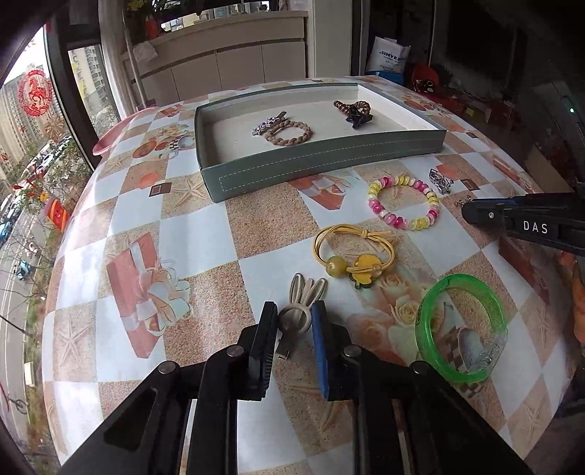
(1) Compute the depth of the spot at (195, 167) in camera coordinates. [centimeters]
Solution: It's 22.6 cm away.
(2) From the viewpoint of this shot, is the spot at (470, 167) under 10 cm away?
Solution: Nope
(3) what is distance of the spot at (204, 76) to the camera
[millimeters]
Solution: Close to 1023 mm.
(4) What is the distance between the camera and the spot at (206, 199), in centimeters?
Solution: 19.2 cm or so.
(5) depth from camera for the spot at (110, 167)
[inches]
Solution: Looks like 9.4 in.
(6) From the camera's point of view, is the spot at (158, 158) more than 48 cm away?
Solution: Nope
